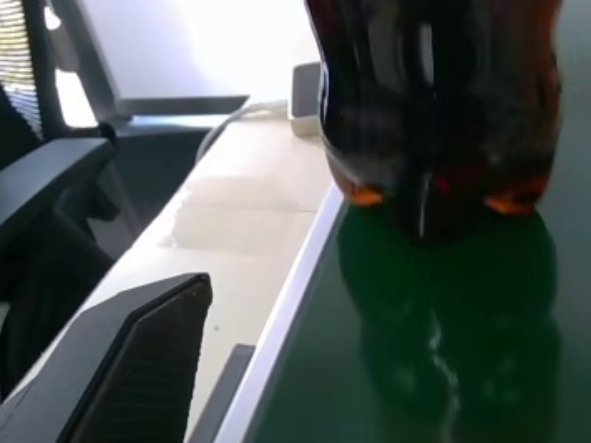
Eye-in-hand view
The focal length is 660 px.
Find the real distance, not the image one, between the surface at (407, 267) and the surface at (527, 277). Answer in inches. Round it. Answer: Around 1 inch, point to point.
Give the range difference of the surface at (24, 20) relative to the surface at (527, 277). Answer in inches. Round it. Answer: It's 27 inches deeper.
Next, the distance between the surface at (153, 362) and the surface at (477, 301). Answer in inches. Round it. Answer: Close to 3 inches.
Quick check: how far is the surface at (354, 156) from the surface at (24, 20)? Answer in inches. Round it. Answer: I get 31 inches.
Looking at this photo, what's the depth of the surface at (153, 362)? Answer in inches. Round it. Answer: 3 inches or so.
